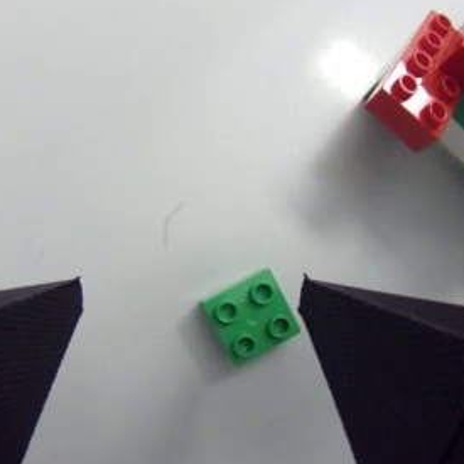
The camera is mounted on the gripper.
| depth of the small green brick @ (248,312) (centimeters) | 14.9 |
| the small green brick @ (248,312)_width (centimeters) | 3.0 |
